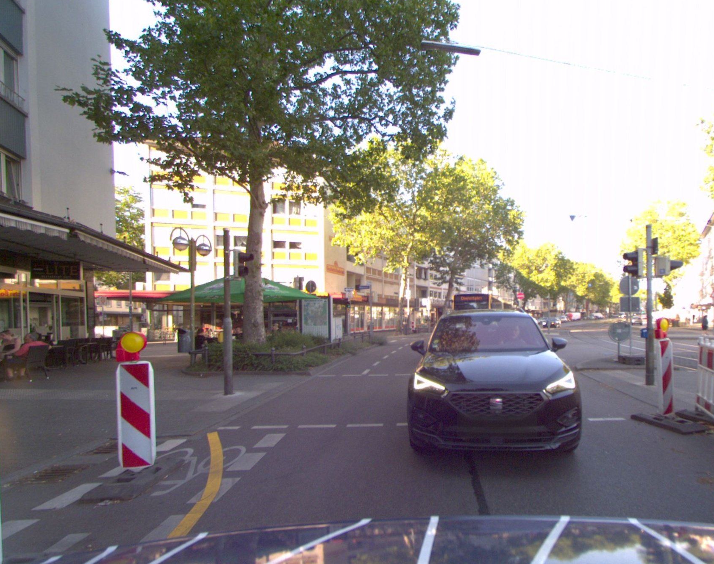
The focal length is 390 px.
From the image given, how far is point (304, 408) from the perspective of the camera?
24.4ft

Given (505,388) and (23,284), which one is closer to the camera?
(505,388)

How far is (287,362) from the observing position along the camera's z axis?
1106cm

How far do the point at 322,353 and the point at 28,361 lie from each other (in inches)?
284

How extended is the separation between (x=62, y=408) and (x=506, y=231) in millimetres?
39820

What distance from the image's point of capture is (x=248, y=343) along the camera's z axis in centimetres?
1273

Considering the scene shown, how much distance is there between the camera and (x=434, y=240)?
28466 millimetres

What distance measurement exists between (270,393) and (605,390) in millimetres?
7325

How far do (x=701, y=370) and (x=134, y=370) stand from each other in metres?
15.0

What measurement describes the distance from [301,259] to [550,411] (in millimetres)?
31406

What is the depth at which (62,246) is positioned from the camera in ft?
40.7

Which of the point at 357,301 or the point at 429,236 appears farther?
the point at 357,301

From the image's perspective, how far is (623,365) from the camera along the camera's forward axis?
9.72 m

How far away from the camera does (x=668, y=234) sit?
44.4 metres

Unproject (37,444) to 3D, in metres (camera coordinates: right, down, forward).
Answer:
(-4.29, 2.28, 6.12)

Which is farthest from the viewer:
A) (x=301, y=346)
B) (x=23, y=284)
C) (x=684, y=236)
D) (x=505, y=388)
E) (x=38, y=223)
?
(x=684, y=236)

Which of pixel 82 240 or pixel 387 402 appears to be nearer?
pixel 387 402

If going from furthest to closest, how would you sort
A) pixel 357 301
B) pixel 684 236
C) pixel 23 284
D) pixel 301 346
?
1. pixel 684 236
2. pixel 357 301
3. pixel 23 284
4. pixel 301 346

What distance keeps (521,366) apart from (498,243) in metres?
41.5

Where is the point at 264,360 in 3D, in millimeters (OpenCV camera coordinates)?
(-2423, 2193, 11171)

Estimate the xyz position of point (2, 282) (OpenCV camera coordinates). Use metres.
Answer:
(-10.25, 0.14, 14.01)

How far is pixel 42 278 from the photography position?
46.7 ft

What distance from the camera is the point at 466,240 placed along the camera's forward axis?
43.8 m
